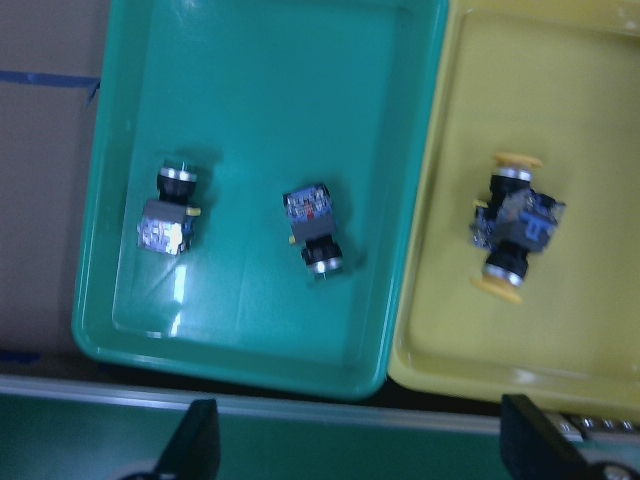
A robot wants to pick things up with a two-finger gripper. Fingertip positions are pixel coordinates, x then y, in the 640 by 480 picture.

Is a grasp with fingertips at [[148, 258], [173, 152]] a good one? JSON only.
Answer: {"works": true}

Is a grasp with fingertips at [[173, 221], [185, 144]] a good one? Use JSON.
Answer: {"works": false, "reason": "finger_hits_object"}

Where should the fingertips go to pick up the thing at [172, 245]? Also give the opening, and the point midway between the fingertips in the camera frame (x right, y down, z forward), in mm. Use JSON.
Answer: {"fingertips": [[142, 200], [210, 220]], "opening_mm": 57, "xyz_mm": [-117, -24, 374]}

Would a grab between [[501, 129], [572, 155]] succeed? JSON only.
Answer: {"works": false, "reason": "misses"}

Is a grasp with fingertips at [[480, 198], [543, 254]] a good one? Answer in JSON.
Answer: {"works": true}

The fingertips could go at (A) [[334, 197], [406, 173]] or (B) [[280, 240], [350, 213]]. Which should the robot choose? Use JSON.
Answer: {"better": "B", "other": "finger_hits_object"}

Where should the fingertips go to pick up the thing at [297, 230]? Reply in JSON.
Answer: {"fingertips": [[282, 237], [348, 218]]}

